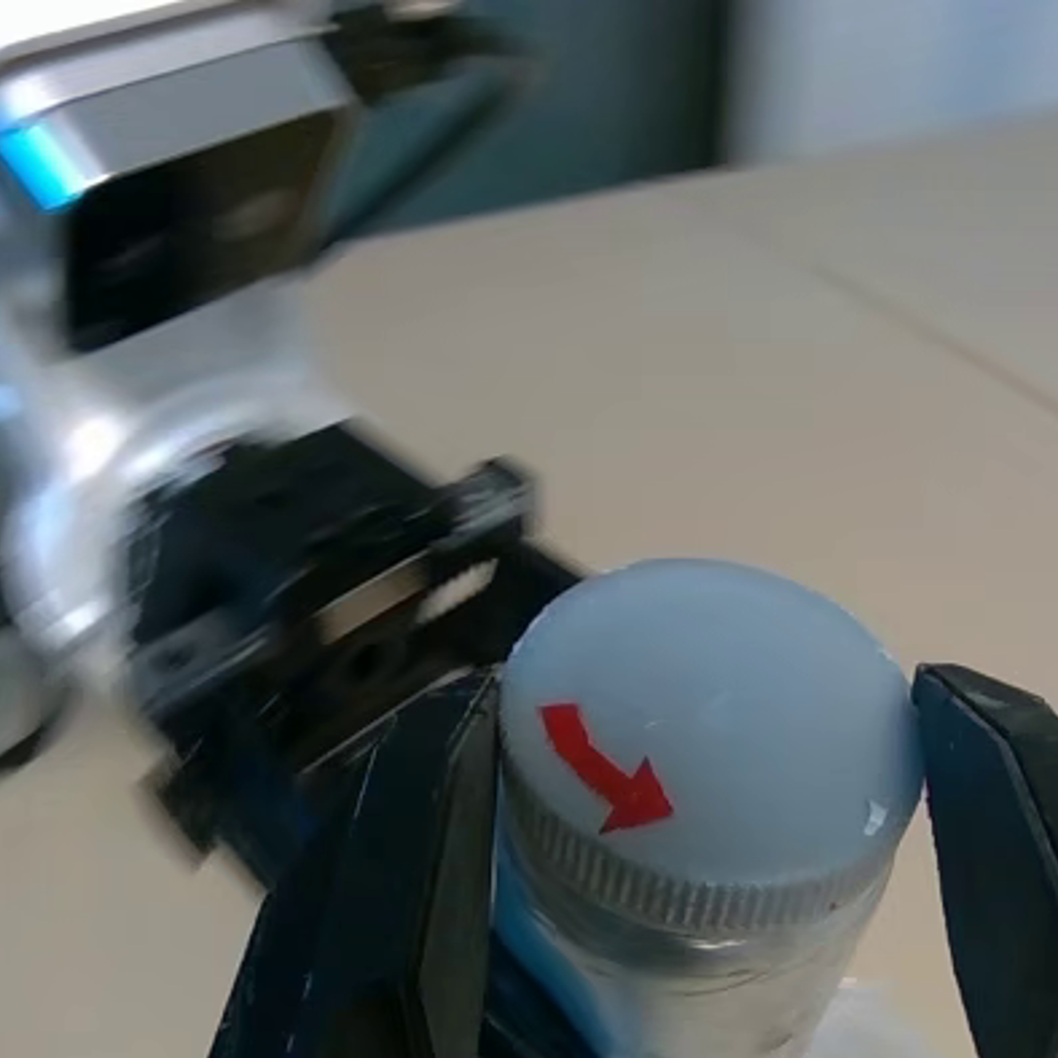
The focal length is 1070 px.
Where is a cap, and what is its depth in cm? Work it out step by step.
Pixel: (710, 731)
Opposite edges: (503, 745), (914, 745)
Size in the image = 914 - 503 = 411 px
Actual size ≈ 4.8 cm
Depth = focal length · actual size / size in the image = 1070 · 4.8 / 411 = 12.5 cm
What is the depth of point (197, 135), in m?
0.150
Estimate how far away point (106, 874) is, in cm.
34.6
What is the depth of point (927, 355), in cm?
64.5
